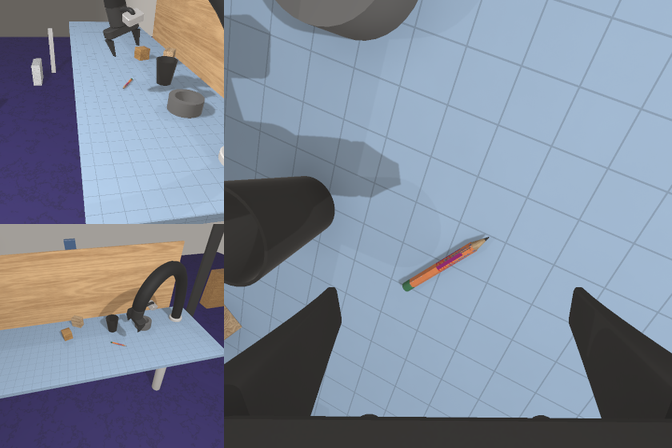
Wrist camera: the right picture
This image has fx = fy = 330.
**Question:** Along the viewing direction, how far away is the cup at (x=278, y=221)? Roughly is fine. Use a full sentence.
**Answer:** From the lens, the cup at (x=278, y=221) is about 25 centimeters away.

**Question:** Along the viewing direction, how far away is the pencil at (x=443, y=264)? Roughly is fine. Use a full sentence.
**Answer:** From the lens, the pencil at (x=443, y=264) is about 30 centimeters away.

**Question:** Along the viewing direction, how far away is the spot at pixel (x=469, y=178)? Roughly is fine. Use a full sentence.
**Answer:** From the lens, the spot at pixel (x=469, y=178) is about 28 centimeters away.

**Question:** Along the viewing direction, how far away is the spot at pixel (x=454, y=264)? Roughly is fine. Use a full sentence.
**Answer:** From the lens, the spot at pixel (x=454, y=264) is about 31 centimeters away.

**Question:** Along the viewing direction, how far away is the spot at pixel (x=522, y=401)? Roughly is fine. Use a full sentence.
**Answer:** From the lens, the spot at pixel (x=522, y=401) is about 33 centimeters away.

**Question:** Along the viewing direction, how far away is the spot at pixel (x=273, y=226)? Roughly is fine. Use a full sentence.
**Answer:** From the lens, the spot at pixel (x=273, y=226) is about 24 centimeters away.

